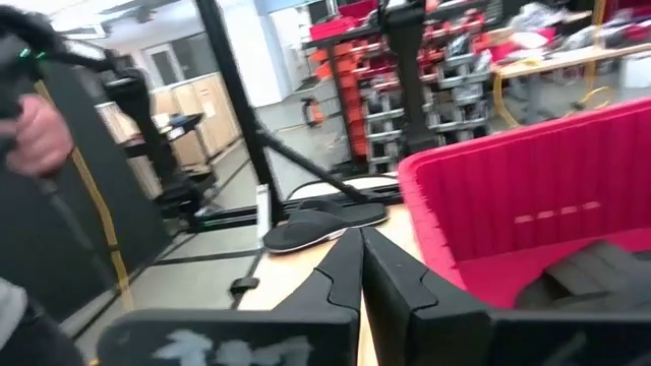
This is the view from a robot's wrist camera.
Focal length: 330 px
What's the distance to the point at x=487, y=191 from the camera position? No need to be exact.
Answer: Approx. 48 cm
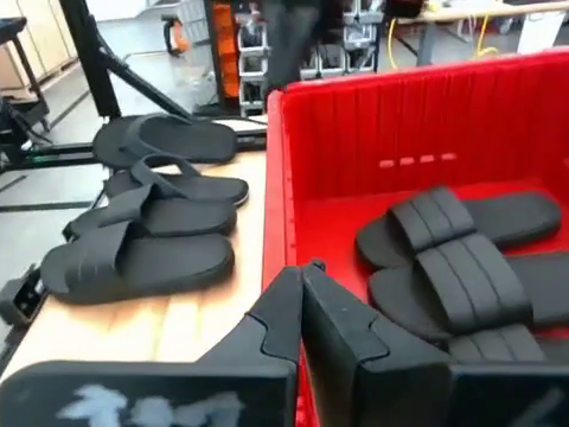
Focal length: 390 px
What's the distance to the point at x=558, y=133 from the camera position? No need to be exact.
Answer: Approx. 56 cm
